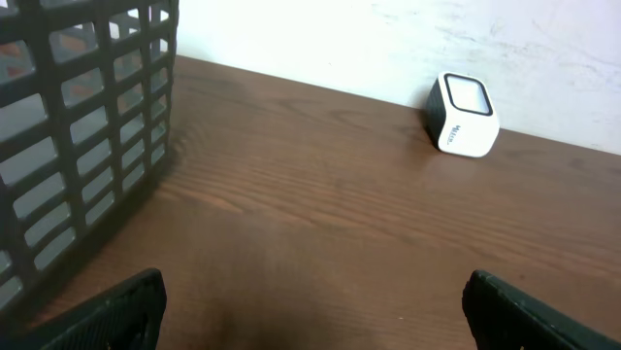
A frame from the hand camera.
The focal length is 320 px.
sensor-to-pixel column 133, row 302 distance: 83 mm
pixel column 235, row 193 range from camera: 326 mm
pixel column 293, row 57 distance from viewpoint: 564 mm
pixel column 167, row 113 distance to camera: 273 mm
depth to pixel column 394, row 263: 298 mm
